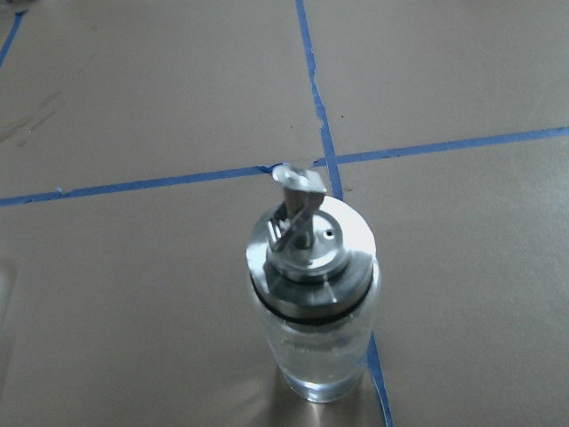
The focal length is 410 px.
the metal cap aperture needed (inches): 2.0
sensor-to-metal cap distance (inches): 6.1
